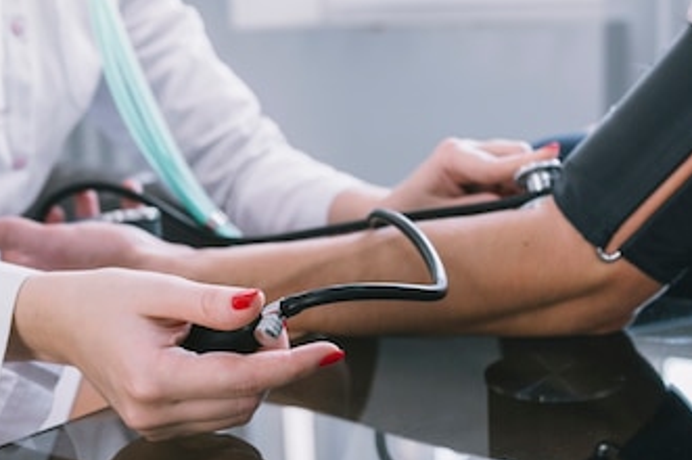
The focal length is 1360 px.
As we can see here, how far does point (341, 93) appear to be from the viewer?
2.37m

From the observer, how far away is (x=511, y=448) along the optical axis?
652mm

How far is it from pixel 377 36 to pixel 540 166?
140 centimetres

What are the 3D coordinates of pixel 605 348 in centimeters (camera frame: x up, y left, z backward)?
(-7, -16, -83)

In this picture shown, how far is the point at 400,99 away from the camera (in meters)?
2.32

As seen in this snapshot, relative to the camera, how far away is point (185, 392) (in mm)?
624

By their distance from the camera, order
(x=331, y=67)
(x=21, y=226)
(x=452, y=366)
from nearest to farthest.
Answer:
(x=452, y=366) < (x=21, y=226) < (x=331, y=67)

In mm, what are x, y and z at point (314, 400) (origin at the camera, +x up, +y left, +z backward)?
(-94, 17, -748)

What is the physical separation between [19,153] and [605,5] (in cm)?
123

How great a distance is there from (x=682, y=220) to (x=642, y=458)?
24 centimetres

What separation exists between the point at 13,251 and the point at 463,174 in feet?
1.11

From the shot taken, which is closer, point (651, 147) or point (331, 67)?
point (651, 147)

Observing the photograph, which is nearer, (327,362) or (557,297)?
(327,362)

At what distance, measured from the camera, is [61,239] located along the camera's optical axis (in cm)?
98

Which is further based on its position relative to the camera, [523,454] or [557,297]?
[557,297]

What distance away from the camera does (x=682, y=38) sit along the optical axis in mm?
838

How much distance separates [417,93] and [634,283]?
1476 mm

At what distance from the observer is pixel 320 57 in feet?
7.80

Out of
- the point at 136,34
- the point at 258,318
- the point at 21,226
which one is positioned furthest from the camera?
the point at 136,34

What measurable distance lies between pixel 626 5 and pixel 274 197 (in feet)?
3.46

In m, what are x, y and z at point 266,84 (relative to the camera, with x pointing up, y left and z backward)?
(0.26, 0.14, -2.43)

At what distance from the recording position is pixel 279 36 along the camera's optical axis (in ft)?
7.85

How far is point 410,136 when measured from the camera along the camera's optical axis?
2.32 meters
